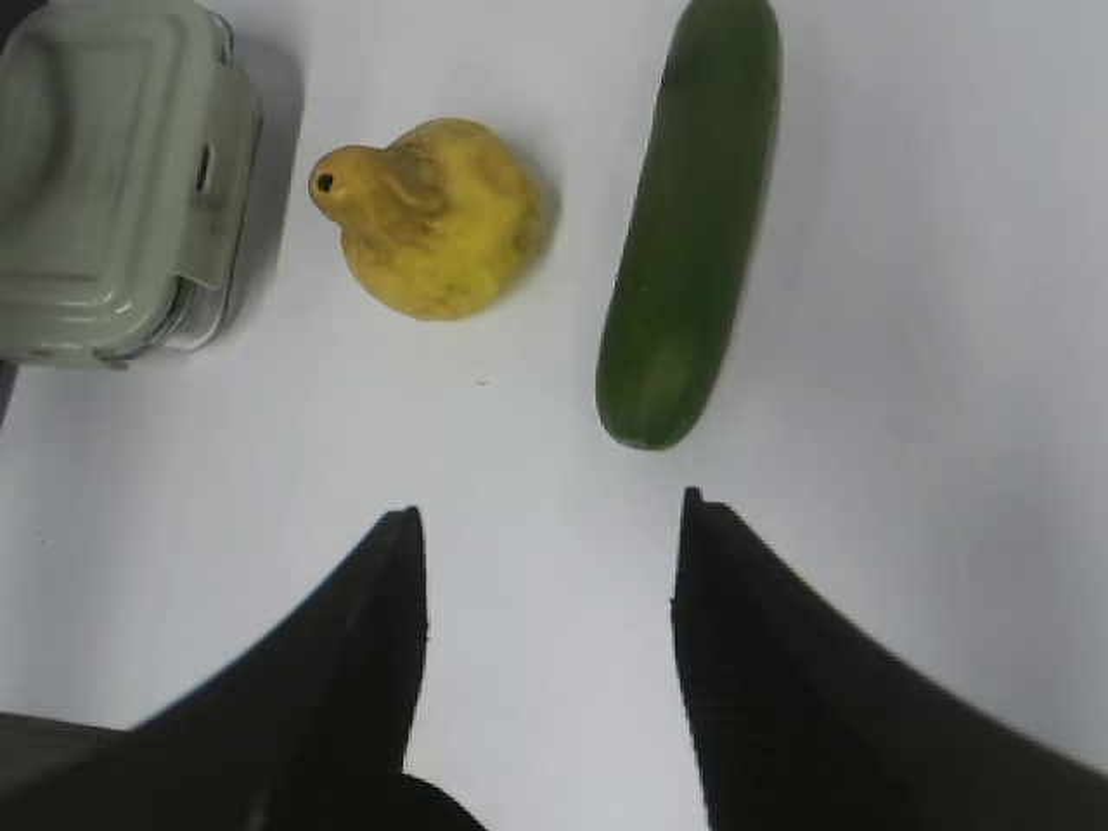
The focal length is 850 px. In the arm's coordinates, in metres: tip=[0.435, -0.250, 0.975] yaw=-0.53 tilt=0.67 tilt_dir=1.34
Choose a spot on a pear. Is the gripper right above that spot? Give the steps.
Pear: at (442, 215)
Where the gripper would land: (660, 564)
Error right in the picture ≈ -0.063 m
Error up in the picture ≈ 0.114 m
Picture right, in the arm's axes = (cos(yaw), sin(yaw)) = (cos(-0.53), sin(-0.53)) = (0.863, -0.506)
Picture up, in the arm's axes = (-sin(yaw), cos(yaw)) = (0.506, 0.863)
Move = error right × picture right + error up × picture up = -0.063 × (0.863, -0.506) + 0.114 × (0.506, 0.863) = (0.003, 0.130) m
Goal = tip + move = (0.435, -0.250) + (0.003, 0.130) = (0.438, -0.120) m
Distance to move = √(0.003² + 0.130²) = 0.130 m
Lined up (within 0.02 m)? 0.130 ≥ 0.02, so no
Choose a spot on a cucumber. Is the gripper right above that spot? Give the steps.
Cucumber: at (688, 215)
Where the gripper would land: (660, 564)
Error right in the picture ≈ 0.016 m
Error up in the picture ≈ 0.115 m
Picture right, in the arm's axes = (cos(yaw), sin(yaw)) = (cos(-0.53), sin(-0.53)) = (0.863, -0.506)
Picture up, in the arm's axes = (-sin(yaw), cos(yaw)) = (0.506, 0.863)
Move = error right × picture right + error up × picture up = 0.016 × (0.863, -0.506) + 0.115 × (0.506, 0.863) = (0.072, 0.091) m
Goal = tip + move = (0.435, -0.250) + (0.072, 0.091) = (0.507, -0.159) m
Distance to move = √(0.072² + 0.091²) = 0.116 m
Lined up (within 0.02 m)? 0.116 ≥ 0.02, so no
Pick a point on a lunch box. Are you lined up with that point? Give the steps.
Lunch box: at (113, 182)
Where the gripper would land: (660, 564)
Error right in the picture ≈ -0.192 m
Error up in the picture ≈ 0.139 m
Picture right, in the arm's axes = (cos(yaw), sin(yaw)) = (cos(-0.53), sin(-0.53)) = (0.863, -0.506)
Picture up, in the arm's axes = (-sin(yaw), cos(yaw)) = (0.506, 0.863)
Move = error right × picture right + error up × picture up = -0.192 × (0.863, -0.506) + 0.139 × (0.506, 0.863) = (-0.095, 0.217) m
Goal = tip + move = (0.435, -0.250) + (-0.095, 0.217) = (0.340, -0.033) m
Distance to move = √((-0.095)² + 0.217²) = 0.237 m
Lined up (within 0.02 m)? 0.237 ≥ 0.02, so no
